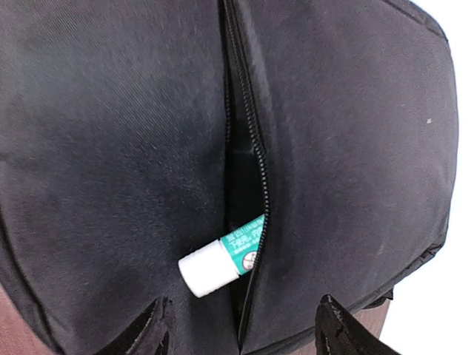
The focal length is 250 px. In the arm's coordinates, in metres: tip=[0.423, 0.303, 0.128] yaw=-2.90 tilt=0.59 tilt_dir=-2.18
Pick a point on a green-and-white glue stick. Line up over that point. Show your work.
Green-and-white glue stick: pixel (218, 264)
Going straight down, the gripper lands at: (225, 291)
Error right in the picture ≈ -0.007 m
Error up in the picture ≈ 0.019 m
Picture right, in the arm's axes = (cos(yaw), sin(yaw)) = (cos(-2.90), sin(-2.90)) = (-0.971, -0.239)
Picture up, in the arm's axes = (-sin(yaw), cos(yaw)) = (0.239, -0.971)
Move = error right * picture right + error up * picture up = -0.007 * (-0.971, -0.239) + 0.019 * (0.239, -0.971) = (0.011, -0.017) m
New position = tip + move = (0.423, 0.303) + (0.011, -0.017) = (0.434, 0.286) m
Length of the move = sqrt(0.011^2 + (-0.017)^2) = 0.02025 m
Lined up to begin with (within 0.02 m)? 0.02025 >= 0.02, so no
